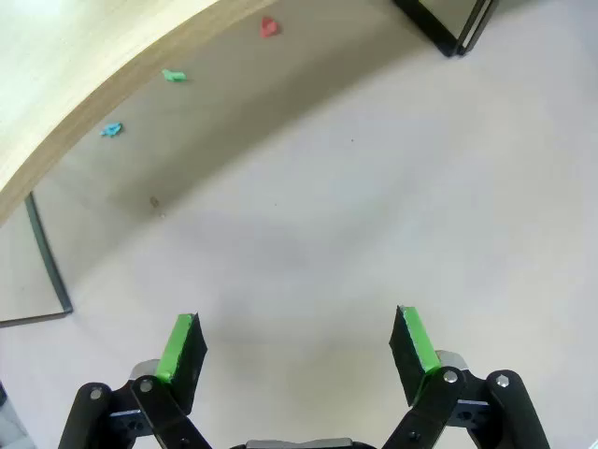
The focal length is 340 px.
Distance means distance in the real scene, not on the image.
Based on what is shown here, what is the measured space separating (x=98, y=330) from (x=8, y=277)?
14.5 centimetres

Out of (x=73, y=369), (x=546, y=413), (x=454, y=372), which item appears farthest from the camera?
(x=73, y=369)

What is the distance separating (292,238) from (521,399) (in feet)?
0.603

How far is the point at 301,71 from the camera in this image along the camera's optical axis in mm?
249

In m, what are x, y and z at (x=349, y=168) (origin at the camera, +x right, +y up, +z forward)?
(0.036, 0.044, 0.239)

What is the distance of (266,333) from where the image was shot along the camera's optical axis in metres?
0.237

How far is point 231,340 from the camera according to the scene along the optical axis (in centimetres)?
23.9

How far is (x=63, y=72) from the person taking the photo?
90 mm

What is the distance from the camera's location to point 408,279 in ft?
0.754

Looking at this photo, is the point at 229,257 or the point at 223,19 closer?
the point at 223,19

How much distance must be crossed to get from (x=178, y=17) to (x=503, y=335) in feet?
0.907

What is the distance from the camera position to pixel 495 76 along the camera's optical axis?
233 millimetres

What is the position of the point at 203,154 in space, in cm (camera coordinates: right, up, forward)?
(-7.5, 5.8, 25.1)

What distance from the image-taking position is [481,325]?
0.221 meters

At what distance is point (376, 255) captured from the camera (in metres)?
0.233

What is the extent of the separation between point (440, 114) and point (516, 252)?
12.1 centimetres

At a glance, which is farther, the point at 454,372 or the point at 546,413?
the point at 546,413

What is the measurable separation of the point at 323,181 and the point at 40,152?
18.3 centimetres

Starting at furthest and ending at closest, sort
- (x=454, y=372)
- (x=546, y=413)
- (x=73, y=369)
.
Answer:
(x=73, y=369)
(x=546, y=413)
(x=454, y=372)

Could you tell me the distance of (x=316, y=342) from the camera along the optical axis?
0.233 meters

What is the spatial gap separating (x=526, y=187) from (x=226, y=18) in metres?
0.243

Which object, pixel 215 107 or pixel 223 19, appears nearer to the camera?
pixel 223 19

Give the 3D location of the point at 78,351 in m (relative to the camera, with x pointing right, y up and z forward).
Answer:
(-0.205, -0.112, 0.251)
